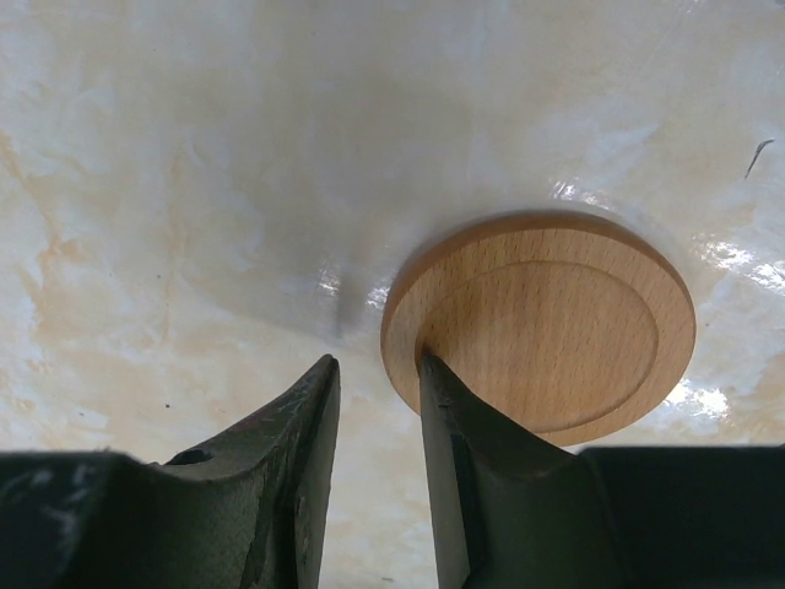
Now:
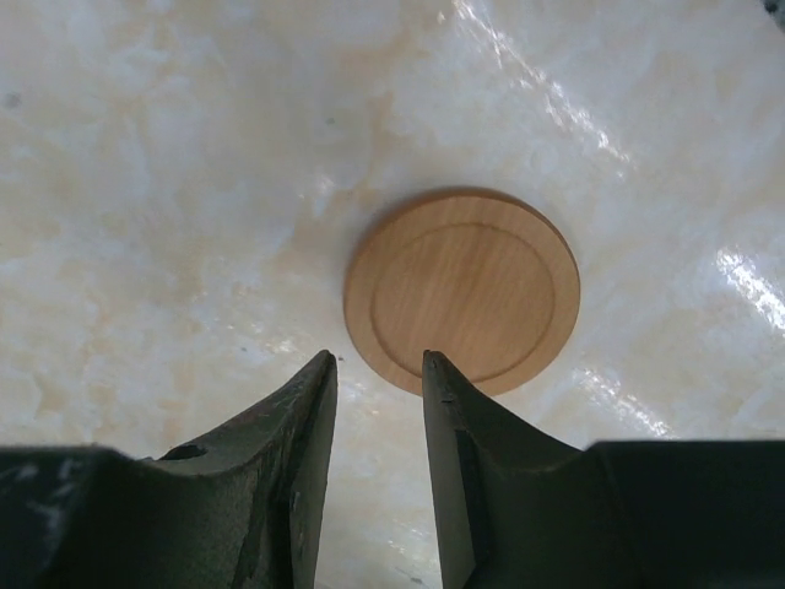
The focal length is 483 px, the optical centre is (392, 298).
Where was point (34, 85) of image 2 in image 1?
out of view
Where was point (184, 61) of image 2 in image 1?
out of view
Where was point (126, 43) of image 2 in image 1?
out of view
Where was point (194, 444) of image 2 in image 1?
on the gripper
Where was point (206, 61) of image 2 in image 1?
out of view
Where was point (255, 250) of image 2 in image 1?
[19, 328]
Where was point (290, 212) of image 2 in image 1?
[16, 285]
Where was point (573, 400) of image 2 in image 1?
hidden
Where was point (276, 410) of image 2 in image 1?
on the gripper
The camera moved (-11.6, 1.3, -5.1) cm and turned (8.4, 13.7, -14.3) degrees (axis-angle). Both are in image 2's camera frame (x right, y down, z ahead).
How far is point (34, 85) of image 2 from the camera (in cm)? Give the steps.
In image 1: out of view, so can't triangulate
Depth by eye ≈ 15.7 cm
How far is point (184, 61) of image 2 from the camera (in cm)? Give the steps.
In image 1: out of view, so can't triangulate
Depth by eye ≈ 15.2 cm
